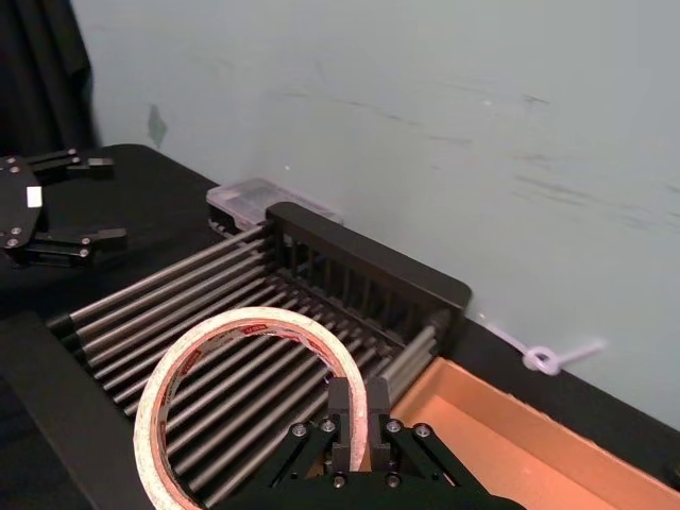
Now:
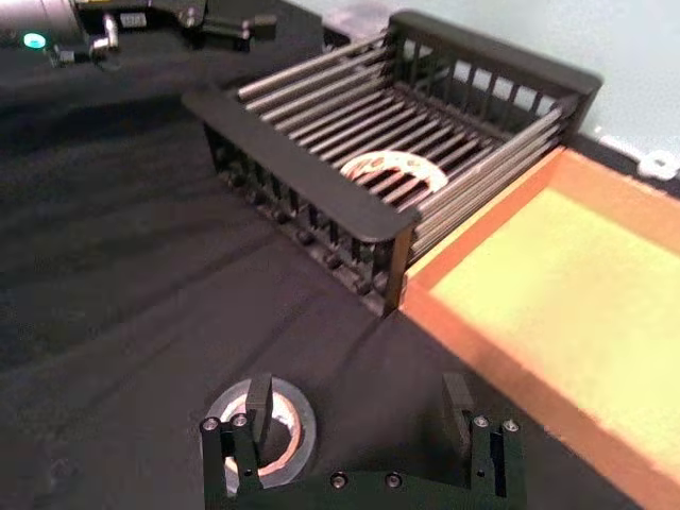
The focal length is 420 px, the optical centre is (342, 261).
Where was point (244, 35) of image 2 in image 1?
[83, 253]
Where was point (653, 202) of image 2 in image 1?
[540, 422]
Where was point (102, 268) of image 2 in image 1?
out of view
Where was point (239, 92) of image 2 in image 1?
[73, 315]
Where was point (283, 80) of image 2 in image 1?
[135, 291]
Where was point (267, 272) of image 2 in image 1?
out of view
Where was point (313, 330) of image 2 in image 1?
out of view
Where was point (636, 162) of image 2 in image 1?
[521, 353]
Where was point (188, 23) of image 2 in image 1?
[10, 244]
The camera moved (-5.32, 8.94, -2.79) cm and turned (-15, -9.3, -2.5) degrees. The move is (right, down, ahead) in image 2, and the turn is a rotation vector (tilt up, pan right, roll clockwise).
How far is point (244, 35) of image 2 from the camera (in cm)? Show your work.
Same point in image 1: (83, 253)
Lens distortion: small
Corrected for the turn = (83, 253) rotated by (15, 9.3, 2.5) degrees = (164, 135)
Shift in y = 135 - 35 = 100 px
Pixels from centre = 135 - 261 = -126 px
Depth = (focal length * move down - pixels from centre * move ahead) / shift = (420 * 8.94 - (-126) * (-2.79)) / 100 = (3754.8 - 351.54) / 100 = 3403.26 / 100 = 34.0 cm
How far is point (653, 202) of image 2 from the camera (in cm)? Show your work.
Same point in image 1: (540, 422)
Lens distortion: small
Corrected for the turn = (540, 422) rotated by (15, 9.3, 2.5) degrees = (608, 324)
Shift in y = 324 - 202 = 122 px
Pixels from centre = 324 - 261 = 63 px
Depth = (focal length * move down - pixels from centre * move ahead) / shift = (420 * 8.94 - 63 * (-2.79)) / 122 = (3754.8 - (-175.77)) / 122 = 3930.57 / 122 = 32.2 cm
